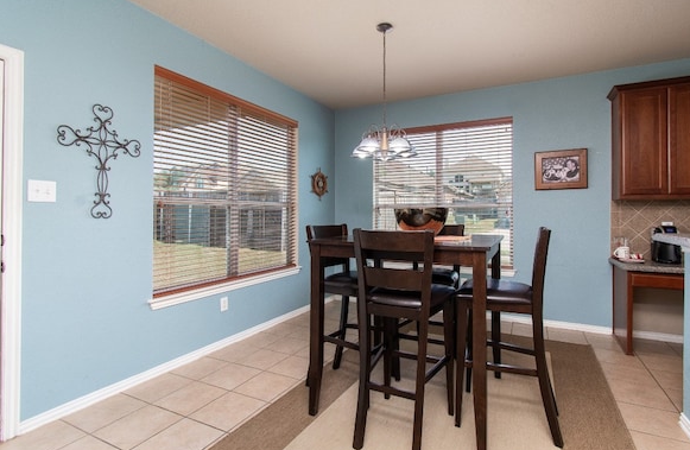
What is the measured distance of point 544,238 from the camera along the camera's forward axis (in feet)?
5.74

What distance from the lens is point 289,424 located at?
195cm

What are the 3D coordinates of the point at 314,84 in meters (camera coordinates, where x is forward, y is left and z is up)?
(3.82, 0.32, 1.51)

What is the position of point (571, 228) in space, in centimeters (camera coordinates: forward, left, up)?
(349, -227, -3)

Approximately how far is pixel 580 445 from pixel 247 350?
2.34m

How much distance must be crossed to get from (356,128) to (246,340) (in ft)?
9.39

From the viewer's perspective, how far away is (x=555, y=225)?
356cm

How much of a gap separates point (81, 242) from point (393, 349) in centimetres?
195

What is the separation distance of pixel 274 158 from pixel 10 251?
7.58ft

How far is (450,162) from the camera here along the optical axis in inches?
162

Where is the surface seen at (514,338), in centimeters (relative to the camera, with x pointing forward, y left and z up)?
(323, -156, -104)

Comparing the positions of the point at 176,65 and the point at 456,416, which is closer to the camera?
the point at 456,416

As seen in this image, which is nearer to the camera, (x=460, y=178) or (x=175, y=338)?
(x=175, y=338)

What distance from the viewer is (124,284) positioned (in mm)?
2396

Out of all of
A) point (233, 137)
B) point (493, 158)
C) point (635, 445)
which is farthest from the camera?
point (493, 158)

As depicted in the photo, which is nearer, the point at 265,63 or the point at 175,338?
the point at 175,338

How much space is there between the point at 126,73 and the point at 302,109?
2.01 metres

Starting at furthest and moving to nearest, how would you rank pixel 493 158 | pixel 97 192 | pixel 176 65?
pixel 493 158, pixel 176 65, pixel 97 192

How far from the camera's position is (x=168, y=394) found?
2.32 metres

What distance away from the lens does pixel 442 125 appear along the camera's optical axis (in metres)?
4.08

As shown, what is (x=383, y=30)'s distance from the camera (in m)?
2.63

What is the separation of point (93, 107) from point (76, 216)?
662 mm

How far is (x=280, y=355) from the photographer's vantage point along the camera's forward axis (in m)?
2.90
